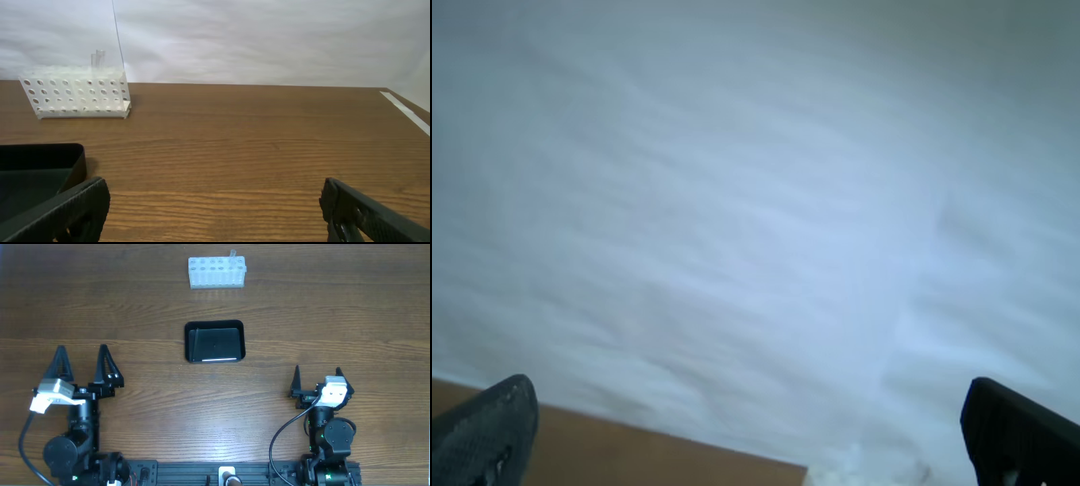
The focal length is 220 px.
**Which do the jaws come closer to, the rack at pixel (76, 94) or the tray at pixel (40, 164)?**
the tray

